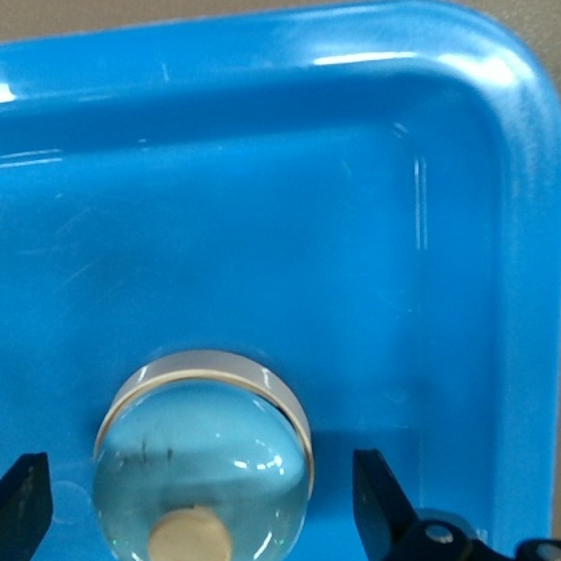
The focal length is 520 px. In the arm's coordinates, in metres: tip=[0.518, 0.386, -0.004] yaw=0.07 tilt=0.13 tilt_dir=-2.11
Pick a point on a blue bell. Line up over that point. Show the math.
Blue bell: pixel (203, 464)
Where the gripper would land: (200, 460)
Gap right in the picture ≈ 0.007 m
Gap up in the picture ≈ 0.023 m
Picture right, in the arm's axes = (cos(yaw), sin(yaw)) = (cos(0.07), sin(0.07)) = (0.998, 0.070)
Picture up, in the arm's axes = (-sin(yaw), cos(yaw)) = (-0.070, 0.998)
Move = gap right × picture right + gap up × picture up = 0.007 × (0.998, 0.070) + 0.023 × (-0.070, 0.998) = (0.005, 0.023) m
New position = tip + move = (0.518, 0.386) + (0.005, 0.023) = (0.523, 0.409) m
Distance to move = √(0.005² + 0.023²) = 0.024 m
Already lined up (within 0.02 m)? 0.024 ≥ 0.02, so no
